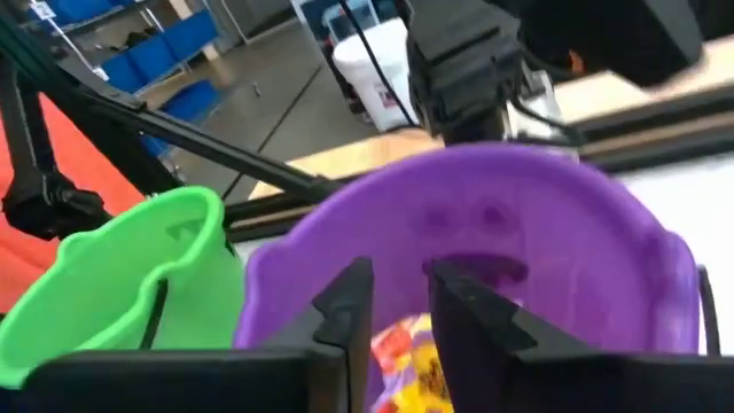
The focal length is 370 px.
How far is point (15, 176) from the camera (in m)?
0.502
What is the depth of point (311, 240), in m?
0.199
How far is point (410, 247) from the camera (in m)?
0.222
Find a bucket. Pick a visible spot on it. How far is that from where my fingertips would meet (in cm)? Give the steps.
Where the fingertips would meet: at (405, 271), depth ≈ 10.9 cm
Bucket: at (83, 310), depth ≈ 30.0 cm
Ahead = object depth − fingertip depth = 30.0 − 10.9 = 19.1 cm
Right of the fingertips ≈ -24.4 cm
Down from the fingertips ≈ 6.5 cm
Distance = √(ahead² + right² + down²) = √(19.1² + (-24.4)² + 6.5²) = 31.7 cm
